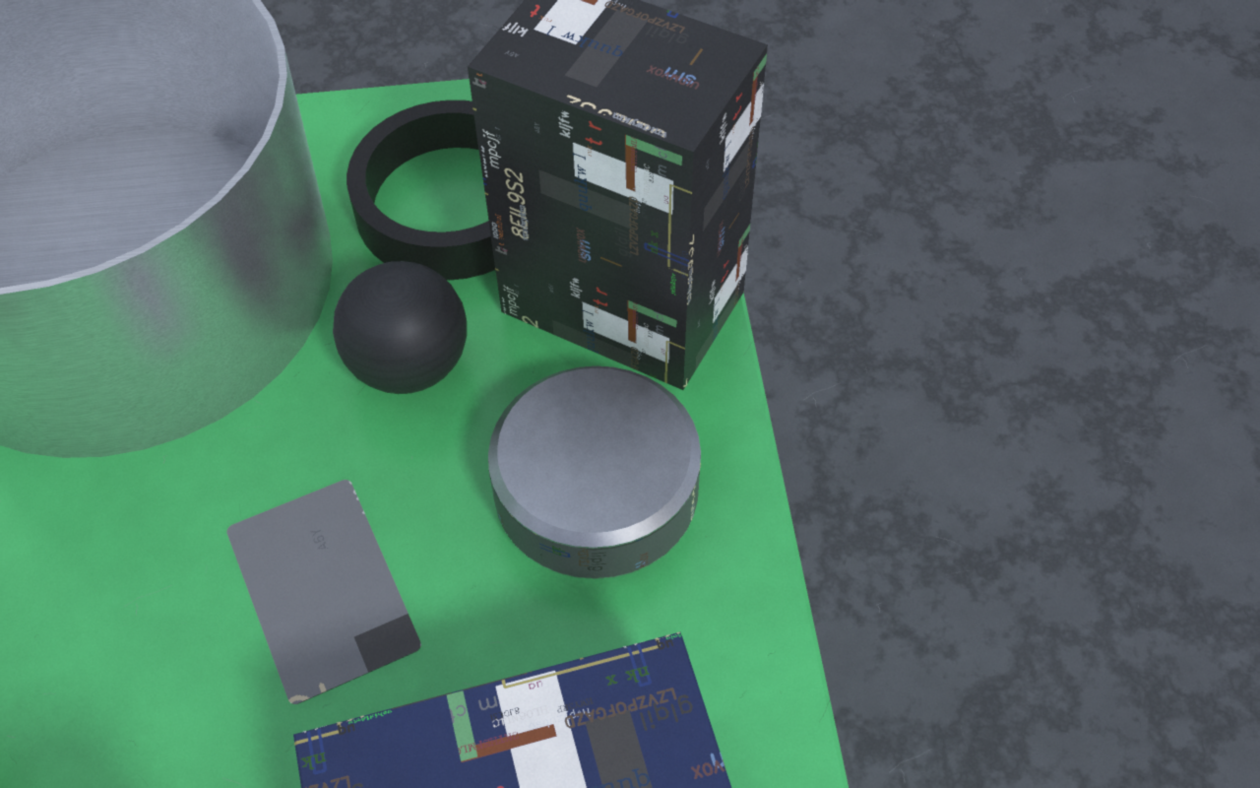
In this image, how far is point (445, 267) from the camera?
63.4cm

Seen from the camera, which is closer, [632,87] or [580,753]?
[580,753]

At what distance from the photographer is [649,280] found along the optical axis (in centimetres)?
55.4

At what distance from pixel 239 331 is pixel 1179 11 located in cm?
151.3

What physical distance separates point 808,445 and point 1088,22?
73.6cm

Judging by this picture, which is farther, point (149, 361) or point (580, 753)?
point (149, 361)

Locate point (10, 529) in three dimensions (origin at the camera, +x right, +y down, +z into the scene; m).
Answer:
(-0.256, 0.056, 0.570)

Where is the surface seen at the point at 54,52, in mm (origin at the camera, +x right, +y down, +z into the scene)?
(-269, -159, 645)

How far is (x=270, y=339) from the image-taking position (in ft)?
1.942

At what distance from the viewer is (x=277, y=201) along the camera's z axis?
556mm

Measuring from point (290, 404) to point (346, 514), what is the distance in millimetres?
64

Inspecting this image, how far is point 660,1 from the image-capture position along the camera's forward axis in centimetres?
175.3

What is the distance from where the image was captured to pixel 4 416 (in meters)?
0.564

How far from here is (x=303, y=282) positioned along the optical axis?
602 millimetres

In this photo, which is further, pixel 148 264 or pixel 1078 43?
pixel 1078 43

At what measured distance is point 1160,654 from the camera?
125.0cm

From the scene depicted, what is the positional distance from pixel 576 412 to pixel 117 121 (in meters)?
0.301
